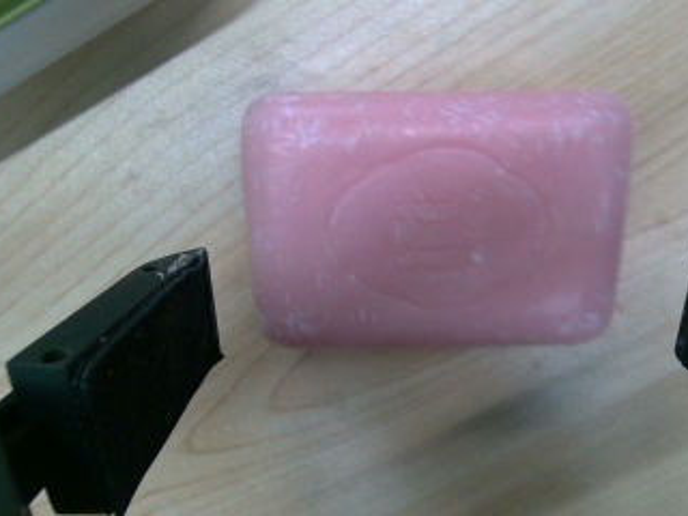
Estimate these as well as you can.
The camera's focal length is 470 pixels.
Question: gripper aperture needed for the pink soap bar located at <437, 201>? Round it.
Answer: 2 inches or so.

